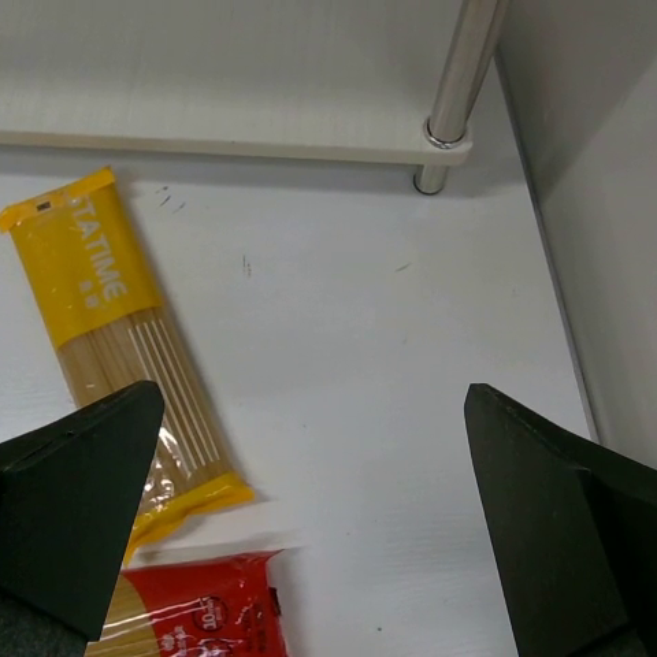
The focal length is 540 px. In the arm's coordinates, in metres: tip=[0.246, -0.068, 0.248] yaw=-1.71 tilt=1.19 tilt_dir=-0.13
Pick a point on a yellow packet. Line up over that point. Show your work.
Yellow packet: pixel (122, 344)
Spot straight below the gripper: (326, 457)
Gap right in the picture: about -0.142 m
Gap up in the picture: about 0.073 m
Picture right, in the arm's axes = (cos(yaw), sin(yaw)) = (cos(-1.71), sin(-1.71)) = (-0.139, -0.990)
Picture up, in the arm's axes = (-sin(yaw), cos(yaw)) = (0.990, -0.139)
Move = gap right * picture right + gap up * picture up = -0.142 * (-0.139, -0.990) + 0.073 * (0.990, -0.139) = (0.092, 0.130) m
Goal = tip + move = (0.246, -0.068) + (0.092, 0.130) = (0.338, 0.062) m
Distance to move = sqrt(0.092^2 + 0.130^2) = 0.159 m
Lined up to begin with (within 0.02 m)? 0.159 >= 0.02, so no
